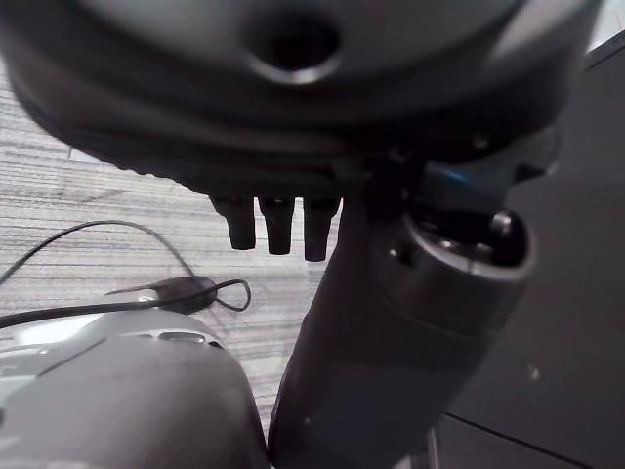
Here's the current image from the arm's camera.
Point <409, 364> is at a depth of 0.067 meters.
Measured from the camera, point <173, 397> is 0.121 meters away.
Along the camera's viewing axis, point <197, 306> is 0.598 meters out.
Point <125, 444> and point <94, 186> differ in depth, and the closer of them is point <125, 444>.
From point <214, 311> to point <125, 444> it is 0.540 meters.
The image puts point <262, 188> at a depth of 0.067 meters.
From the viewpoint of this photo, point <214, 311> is 0.614 meters away.
